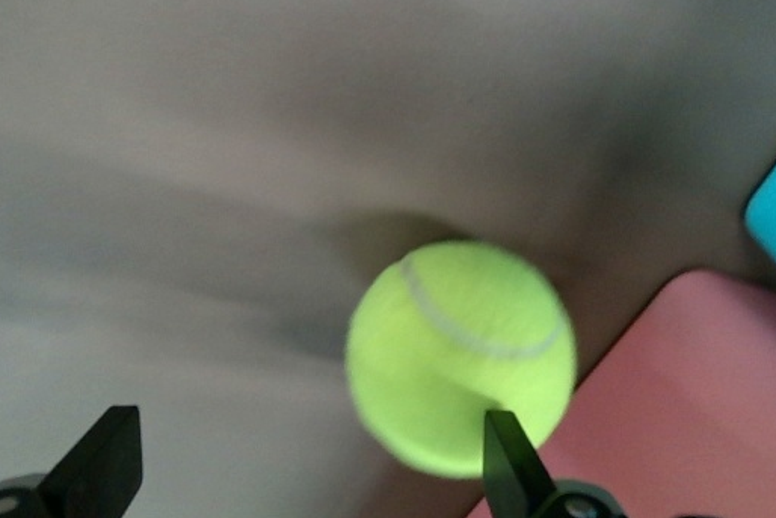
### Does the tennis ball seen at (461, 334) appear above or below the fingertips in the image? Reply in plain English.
The tennis ball seen at (461, 334) appears above the fingertips in the image.

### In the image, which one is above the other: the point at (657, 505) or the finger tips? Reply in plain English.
In the image, the finger tips are above the point at (657, 505).

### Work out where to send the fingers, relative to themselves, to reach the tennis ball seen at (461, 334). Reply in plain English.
Along the gripper's own axes, the tennis ball seen at (461, 334) is offset from the fingertips by 3 cm to the right, 3 cm up and 3 cm back.

